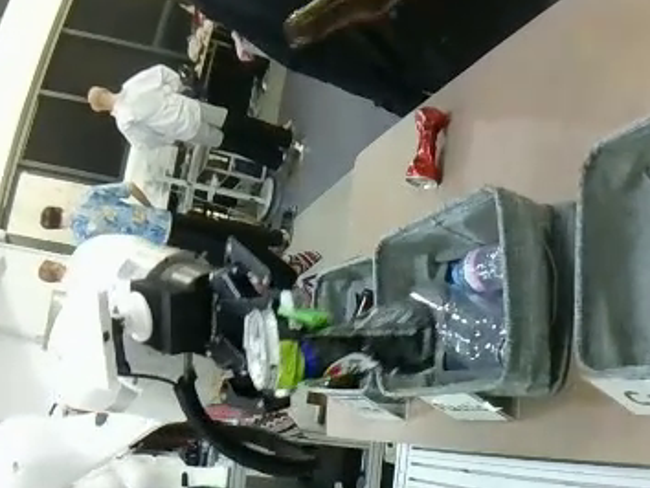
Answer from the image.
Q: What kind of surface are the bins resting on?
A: The bins are resting on a plain, light brownish tabletop.
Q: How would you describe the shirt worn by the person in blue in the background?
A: The shirt is blue with a lighter, multicoloured print across it.
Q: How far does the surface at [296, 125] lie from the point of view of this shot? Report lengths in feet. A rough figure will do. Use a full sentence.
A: The distance from the camera to the surface at [296, 125] comes out to 16 ft.
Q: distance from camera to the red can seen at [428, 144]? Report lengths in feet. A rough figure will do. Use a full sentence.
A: Looking through the camera, the red can seen at [428, 144] is about 3 ft away.
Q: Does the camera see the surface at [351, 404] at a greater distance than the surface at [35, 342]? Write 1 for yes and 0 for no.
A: 0
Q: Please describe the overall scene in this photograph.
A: The photograph, which appears rotated onto its side, shows grey fabric bins on a table, with a plastic bottle in one of them and a crushed can lying nearby. Black and white robotic equipment is visible near the bins. Several people are standing in the room in the background.
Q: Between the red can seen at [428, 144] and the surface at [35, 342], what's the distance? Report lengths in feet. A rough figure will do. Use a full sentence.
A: Taking depth into account, the red can seen at [428, 144] and the surface at [35, 342] are 18 ft apart.
